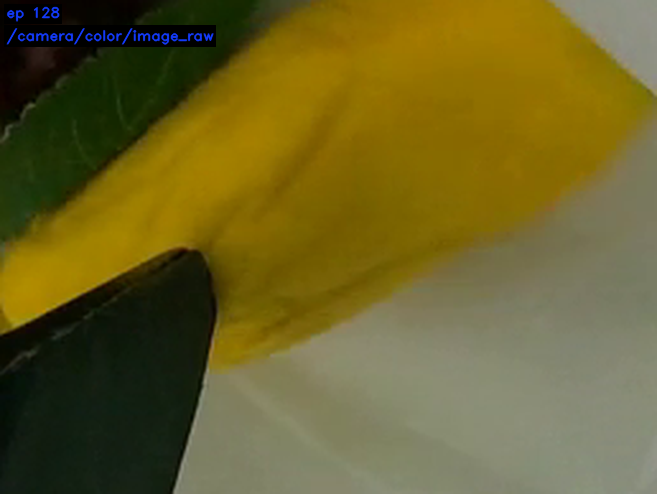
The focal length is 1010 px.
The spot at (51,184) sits 161 millimeters from the camera.
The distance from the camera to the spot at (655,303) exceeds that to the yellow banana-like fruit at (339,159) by 27 millimeters.
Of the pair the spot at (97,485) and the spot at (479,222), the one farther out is the spot at (479,222).
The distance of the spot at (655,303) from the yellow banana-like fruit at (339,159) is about 68 millimeters.
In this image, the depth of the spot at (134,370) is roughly 128 millimeters.
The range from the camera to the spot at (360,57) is 149 millimeters.
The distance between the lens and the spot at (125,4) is 175 millimeters.
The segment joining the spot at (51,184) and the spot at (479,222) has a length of 65 millimeters.
